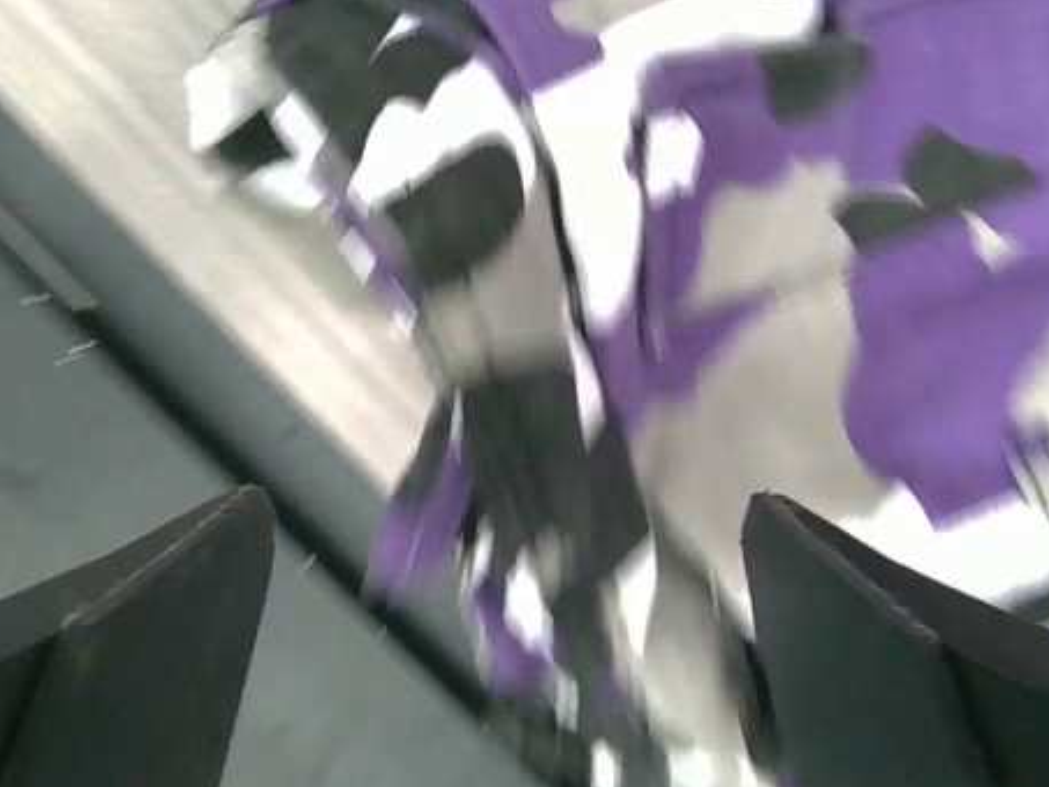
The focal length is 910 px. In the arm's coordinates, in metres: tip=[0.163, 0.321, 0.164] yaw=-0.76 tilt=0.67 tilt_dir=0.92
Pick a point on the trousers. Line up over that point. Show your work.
Trousers: pixel (888, 241)
Going straight down, the gripper lands at: (510, 488)
Error right in the image ≈ 0.082 m
Error up in the image ≈ 0.042 m
Image right, in the arm's axes = (cos(yaw), sin(yaw)) = (cos(-0.76), sin(-0.76)) = (0.725, -0.689)
Image up, in the arm's axes = (-sin(yaw), cos(yaw)) = (0.689, 0.725)
Move = error right × image right + error up × image up = 0.082 × (0.725, -0.689) + 0.042 × (0.689, 0.725) = (0.088, -0.026) m
Target = tip + move = (0.163, 0.321) + (0.088, -0.026) = (0.251, 0.295) m
Distance to move = √(0.088² + (-0.026)²) = 0.092 m
Lined up already (within 0.02 m)? 0.092 ≥ 0.02, so no
